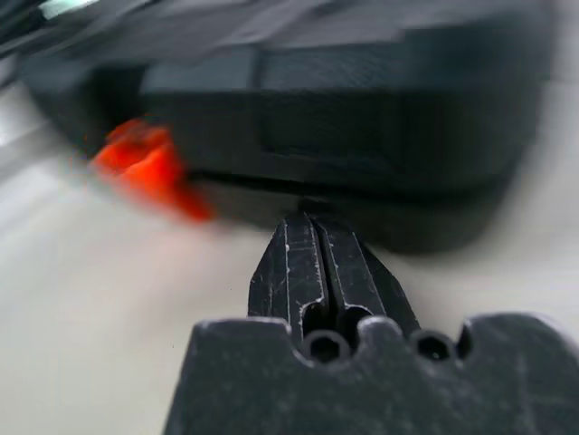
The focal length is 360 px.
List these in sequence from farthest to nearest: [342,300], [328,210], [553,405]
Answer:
[328,210] → [342,300] → [553,405]

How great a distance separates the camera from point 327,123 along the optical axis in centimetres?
7.2

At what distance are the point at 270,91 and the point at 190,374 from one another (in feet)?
0.17

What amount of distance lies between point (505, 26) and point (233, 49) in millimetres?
56

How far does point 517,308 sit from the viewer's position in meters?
0.09

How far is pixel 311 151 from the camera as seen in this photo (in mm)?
80

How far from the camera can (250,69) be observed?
0.07 meters

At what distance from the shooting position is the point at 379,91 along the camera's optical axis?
6.9cm

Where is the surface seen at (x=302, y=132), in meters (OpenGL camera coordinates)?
(0.004, 0.018, -0.077)

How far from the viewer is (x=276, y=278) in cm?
6.8

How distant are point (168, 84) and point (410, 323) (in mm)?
74

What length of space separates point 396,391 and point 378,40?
0.06 meters

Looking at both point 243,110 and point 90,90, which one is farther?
point 90,90

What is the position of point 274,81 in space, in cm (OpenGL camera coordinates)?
(-0.2, 2.7, -7.2)

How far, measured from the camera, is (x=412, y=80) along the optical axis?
6.8 cm

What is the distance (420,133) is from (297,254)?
35mm

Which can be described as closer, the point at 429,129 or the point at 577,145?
the point at 429,129

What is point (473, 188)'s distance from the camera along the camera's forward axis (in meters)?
0.08

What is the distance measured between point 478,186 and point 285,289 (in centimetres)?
5.3

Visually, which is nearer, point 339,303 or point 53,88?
point 339,303

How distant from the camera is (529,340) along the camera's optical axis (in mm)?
51

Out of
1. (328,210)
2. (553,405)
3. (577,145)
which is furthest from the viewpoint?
(577,145)

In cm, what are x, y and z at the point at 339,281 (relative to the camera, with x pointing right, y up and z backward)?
(1.0, -1.2, -6.8)
